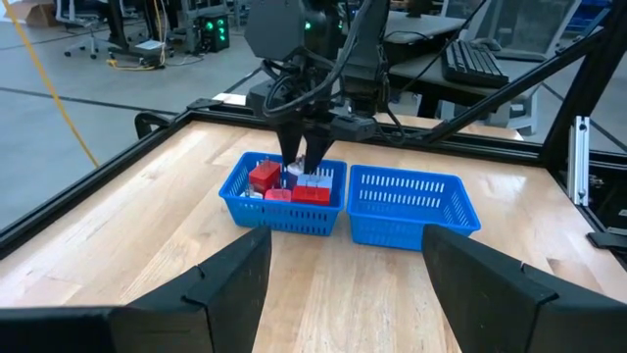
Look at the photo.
**Question:** Could you estimate how far the surface at column 298, row 242 is from the camera? Reply in plain English.
**Answer:** Relative to the camera, the surface at column 298, row 242 sits at a depth of 399 millimetres.

**Question:** What's the distance to the surface at column 468, row 270 from the camera position? Reply in plain English.
**Answer:** Looking through the camera, the surface at column 468, row 270 is about 79 millimetres away.

**Question:** Q: distance between the surface at column 163, row 67 and the surface at column 298, row 242? Reply in plain English.
**Answer:** Measured in 3D, the distance from the surface at column 163, row 67 to the surface at column 298, row 242 is 4150 millimetres.

**Question:** Find the distance between the surface at column 462, row 164 and the camera. Reply in plain English.
**Answer:** Measured from the camera, the surface at column 462, row 164 is 583 millimetres away.

**Question:** Does the camera see the surface at column 163, row 67 at a greater distance than the surface at column 179, row 240?
**Answer:** yep

